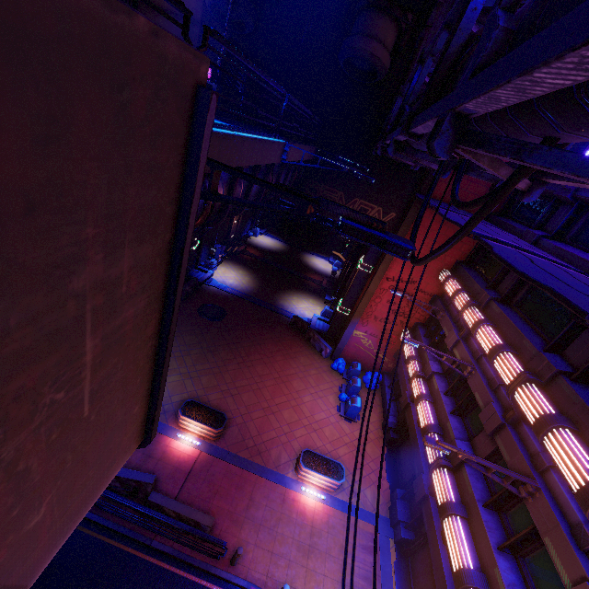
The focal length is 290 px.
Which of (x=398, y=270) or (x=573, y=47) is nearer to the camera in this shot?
(x=573, y=47)

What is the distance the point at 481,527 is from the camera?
9.05m

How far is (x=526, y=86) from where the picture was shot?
150 centimetres

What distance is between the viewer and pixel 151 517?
10117mm

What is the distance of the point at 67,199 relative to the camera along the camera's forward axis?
90cm

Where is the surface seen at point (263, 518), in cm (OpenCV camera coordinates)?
(-125, 910, 1195)

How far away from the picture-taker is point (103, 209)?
1048 mm

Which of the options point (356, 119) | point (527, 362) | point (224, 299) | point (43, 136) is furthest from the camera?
point (224, 299)

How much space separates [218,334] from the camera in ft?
66.7

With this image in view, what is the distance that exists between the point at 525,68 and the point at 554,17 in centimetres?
121

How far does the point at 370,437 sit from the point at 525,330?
409 inches

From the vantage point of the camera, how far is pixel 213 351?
18.9m

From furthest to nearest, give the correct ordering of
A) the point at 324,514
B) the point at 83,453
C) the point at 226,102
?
1. the point at 226,102
2. the point at 324,514
3. the point at 83,453

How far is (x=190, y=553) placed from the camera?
33.8 ft

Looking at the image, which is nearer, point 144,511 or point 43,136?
point 43,136

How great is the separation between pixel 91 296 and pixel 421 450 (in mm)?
16008

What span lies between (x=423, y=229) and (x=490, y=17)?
52.6ft

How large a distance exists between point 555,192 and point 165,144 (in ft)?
50.5

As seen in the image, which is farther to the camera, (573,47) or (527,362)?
(527,362)

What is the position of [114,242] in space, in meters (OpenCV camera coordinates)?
(-0.72, -0.21, 1.17)

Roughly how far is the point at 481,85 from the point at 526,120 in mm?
1142

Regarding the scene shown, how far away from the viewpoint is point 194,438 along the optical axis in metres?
13.7

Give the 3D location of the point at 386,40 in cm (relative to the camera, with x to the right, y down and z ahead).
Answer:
(434, -1207, 1397)
